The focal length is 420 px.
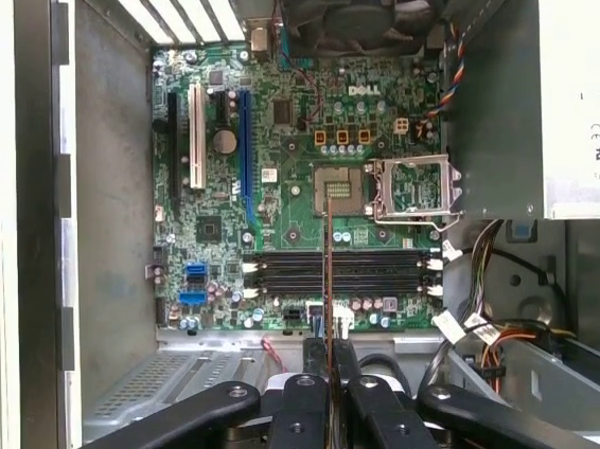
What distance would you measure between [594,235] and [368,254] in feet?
0.566

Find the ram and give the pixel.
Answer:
[329,271]

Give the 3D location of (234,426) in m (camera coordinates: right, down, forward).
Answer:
(-0.016, 0.049, 0.102)

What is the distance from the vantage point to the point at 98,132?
10.98 inches

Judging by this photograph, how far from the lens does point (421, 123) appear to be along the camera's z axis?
0.346 m

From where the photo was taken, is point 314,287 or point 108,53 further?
point 314,287

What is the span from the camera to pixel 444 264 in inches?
13.61

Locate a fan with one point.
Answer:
(367,7)

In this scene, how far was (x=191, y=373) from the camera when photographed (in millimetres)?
313

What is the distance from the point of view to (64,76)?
0.207 metres

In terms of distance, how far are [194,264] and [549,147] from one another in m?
0.266

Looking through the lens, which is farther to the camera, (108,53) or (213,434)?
(108,53)

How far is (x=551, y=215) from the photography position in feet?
0.680

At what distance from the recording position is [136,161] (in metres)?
0.333

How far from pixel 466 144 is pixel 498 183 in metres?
0.063

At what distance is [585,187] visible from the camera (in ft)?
0.677

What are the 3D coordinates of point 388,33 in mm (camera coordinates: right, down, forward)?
(57, -123, 267)

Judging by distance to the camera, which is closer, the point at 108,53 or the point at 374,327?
the point at 108,53

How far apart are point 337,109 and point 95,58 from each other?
181 mm
